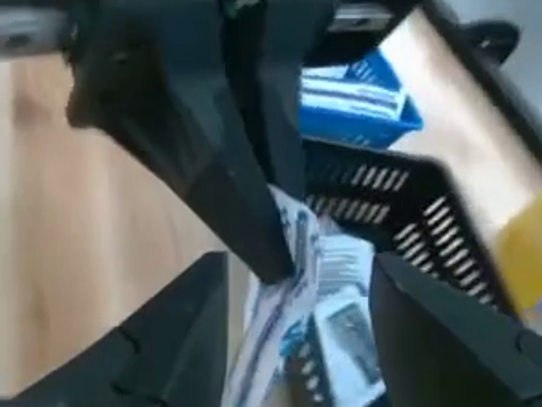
Of the two, the spot at (497, 230) and the spot at (35, 369), which is closest to the camera?
(A) the spot at (35, 369)
(B) the spot at (497, 230)
Answer: A
Please tell me the depth of the spot at (383, 165) as seen from the camera.
(A) 24.1 inches
(B) 12.6 inches
(C) 46.3 inches
(D) 6.6 inches
Answer: B
farther from camera: the spot at (116, 198) than the spot at (151, 382)?
(A) No
(B) Yes
Answer: B
Could you tell me how far apart the spot at (151, 382) and the spot at (438, 387) really are?
(A) 8.7 inches
(B) 4.9 inches
(C) 2.7 inches
(D) 1.5 inches
Answer: D
hey which is further back, the spot at (438, 387) or the spot at (310, 200)
(A) the spot at (438, 387)
(B) the spot at (310, 200)
Answer: B
